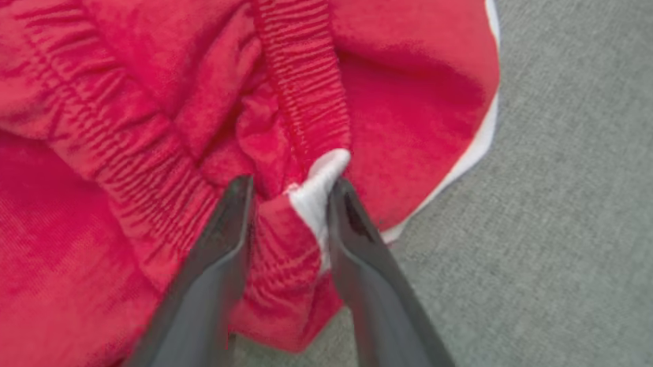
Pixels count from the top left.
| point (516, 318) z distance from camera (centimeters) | 11.4 |
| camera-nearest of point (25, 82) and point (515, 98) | point (25, 82) |
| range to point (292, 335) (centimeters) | 10.2 |
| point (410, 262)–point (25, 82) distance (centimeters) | 11.4 |
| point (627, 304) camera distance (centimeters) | 11.9 |
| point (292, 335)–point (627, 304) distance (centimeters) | 9.7 |
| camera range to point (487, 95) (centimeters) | 11.6 |
